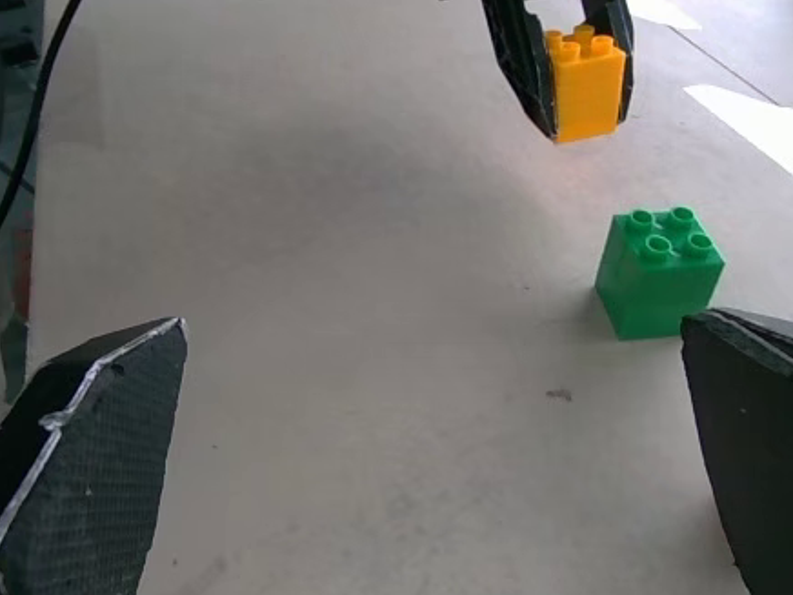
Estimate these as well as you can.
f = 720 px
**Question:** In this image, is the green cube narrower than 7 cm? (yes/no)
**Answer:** yes

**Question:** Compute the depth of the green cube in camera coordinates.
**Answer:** 24.5 cm

